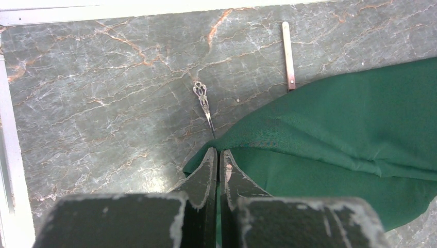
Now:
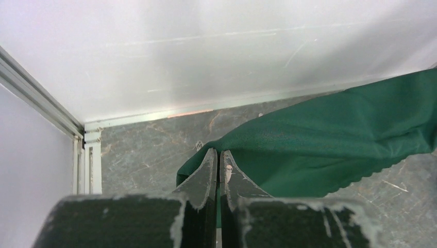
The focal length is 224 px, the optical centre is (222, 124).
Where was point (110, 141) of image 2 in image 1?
[24, 55]
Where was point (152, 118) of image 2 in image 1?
[103, 15]
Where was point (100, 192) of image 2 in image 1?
[18, 148]
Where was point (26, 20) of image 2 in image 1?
out of view
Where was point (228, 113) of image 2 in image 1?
[240, 18]
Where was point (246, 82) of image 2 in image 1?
out of view
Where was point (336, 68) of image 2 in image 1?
out of view
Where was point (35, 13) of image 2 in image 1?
out of view
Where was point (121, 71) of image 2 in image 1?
out of view
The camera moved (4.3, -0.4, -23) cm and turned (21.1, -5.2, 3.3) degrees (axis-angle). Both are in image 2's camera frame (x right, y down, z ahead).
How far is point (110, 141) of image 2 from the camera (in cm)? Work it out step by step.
Same point in image 1: (24, 55)
Lens distortion: small
With the camera's turn undone = (24, 55) rotated by (-21.1, 5.2, -3.3) degrees = (62, 151)
Parallax in x = 62 - 110 = -48 px
Pixels from centre = 62 - 222 = -160 px
Depth = (focal length * move right - pixels from centre * move ahead) / parallax = (224 * 4.3 - (-160) * (-23)) / (-48) = (963.2 - 3680) / (-48) = -2716.8 / (-48) = 56.6 cm
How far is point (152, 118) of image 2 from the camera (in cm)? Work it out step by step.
Same point in image 1: (103, 15)
Lens distortion: small
With the camera's turn undone = (103, 15) rotated by (-21.1, 5.2, -3.3) degrees = (134, 113)
Parallax in x = 134 - 152 = -18 px
Pixels from centre = 134 - 222 = -88 px
Depth = (focal length * move right - pixels from centre * move ahead) / parallax = (224 * 4.3 - (-88) * (-23)) / (-18) = (963.2 - 2024) / (-18) = -1060.8 / (-18) = 58.9 cm
